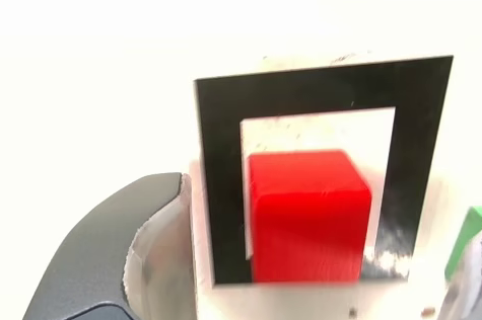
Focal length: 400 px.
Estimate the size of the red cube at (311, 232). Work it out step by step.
Actual span ≈ 5.4 cm
Opposite edges: (308, 152), (313, 280)
Span in pixels = √((313 - 308)² + (280 - 152)²) = 128 px
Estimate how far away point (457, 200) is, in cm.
17.5
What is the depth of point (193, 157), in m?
0.176
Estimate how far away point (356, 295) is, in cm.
20.6
